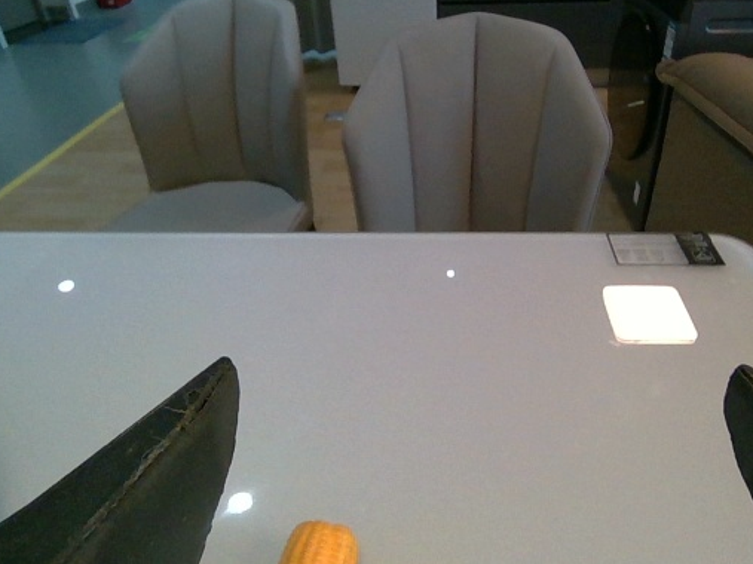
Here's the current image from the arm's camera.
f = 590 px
how much do we translate the arm in the plane perpendicular to the gripper's axis to target the corn
Measure in mm.

79 millimeters left, 283 millimeters down

What's the approach distance from the fingertips to the corn? Measure in mm.

149 millimeters

